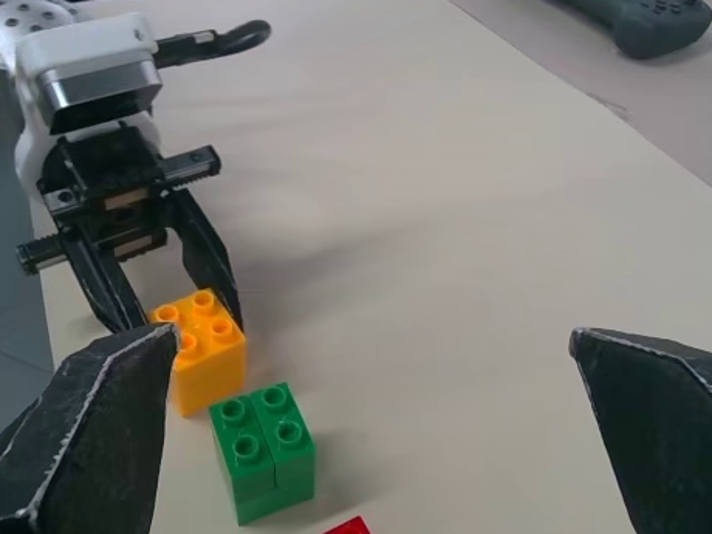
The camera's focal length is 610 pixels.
Camera-to-point at [188, 448] range (centimetres)? Roughly is fine. Don't use digits.

Twenty-five centimetres.

The point at [274, 375] — depth (centimetres)? Roughly is fine. Don't use digits.

Twenty-seven centimetres.

Estimate the camera's range to the point at [154, 84]. (Unit: centimetres) Roughly is fine. Don't use digits.

Twenty-three centimetres.

Depth estimate for the point at [285, 256], please. (Unit: centimetres) Roughly is fine. Don't use digits.

Thirty-three centimetres.

